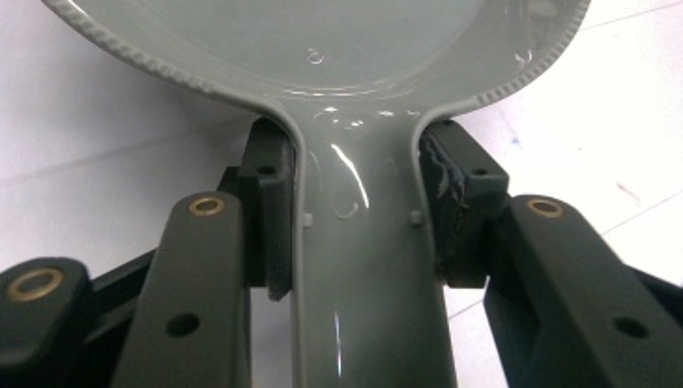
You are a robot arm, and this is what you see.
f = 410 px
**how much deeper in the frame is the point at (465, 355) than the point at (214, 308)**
Approximately 83 millimetres.

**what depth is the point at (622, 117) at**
Estimated at 197 millimetres.

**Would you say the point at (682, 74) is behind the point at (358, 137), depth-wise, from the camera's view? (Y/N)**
Y

